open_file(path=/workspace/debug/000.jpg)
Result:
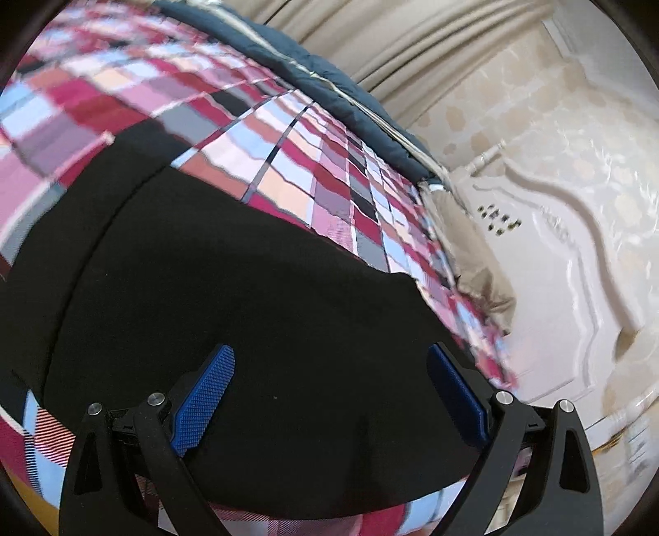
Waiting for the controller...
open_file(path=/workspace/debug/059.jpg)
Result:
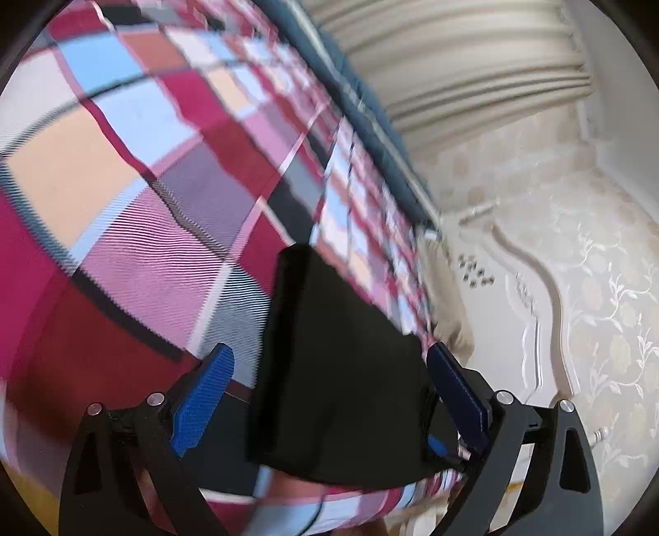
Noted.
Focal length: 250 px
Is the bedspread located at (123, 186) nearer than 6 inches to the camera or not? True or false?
true

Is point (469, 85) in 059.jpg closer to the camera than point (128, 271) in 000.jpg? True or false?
false

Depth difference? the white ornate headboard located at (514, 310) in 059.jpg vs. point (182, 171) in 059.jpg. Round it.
about 32 inches

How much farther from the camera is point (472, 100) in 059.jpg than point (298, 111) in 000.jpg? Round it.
28 inches

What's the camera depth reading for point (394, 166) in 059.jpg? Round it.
about 33 inches

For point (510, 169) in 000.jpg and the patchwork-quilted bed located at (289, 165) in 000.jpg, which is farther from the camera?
point (510, 169) in 000.jpg

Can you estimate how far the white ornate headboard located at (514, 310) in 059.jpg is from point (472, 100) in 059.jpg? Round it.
about 53 inches

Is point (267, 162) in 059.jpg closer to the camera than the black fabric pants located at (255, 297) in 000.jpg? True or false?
false

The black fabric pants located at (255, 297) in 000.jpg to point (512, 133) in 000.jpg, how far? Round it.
about 74 inches

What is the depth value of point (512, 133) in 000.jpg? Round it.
about 45 inches

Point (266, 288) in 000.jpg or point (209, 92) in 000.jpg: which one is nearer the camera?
point (266, 288) in 000.jpg

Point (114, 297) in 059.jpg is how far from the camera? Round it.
about 3 inches

